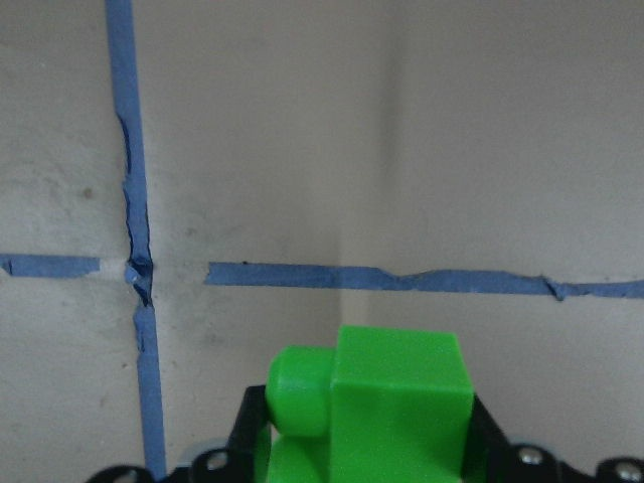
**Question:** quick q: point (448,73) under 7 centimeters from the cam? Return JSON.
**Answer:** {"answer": false}

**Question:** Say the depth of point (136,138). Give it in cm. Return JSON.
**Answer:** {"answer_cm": 18.5}

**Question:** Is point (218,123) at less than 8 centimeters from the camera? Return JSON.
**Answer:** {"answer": false}

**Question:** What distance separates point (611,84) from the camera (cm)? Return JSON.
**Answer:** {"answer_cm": 17.7}

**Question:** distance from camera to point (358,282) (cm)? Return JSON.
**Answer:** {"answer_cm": 20.0}

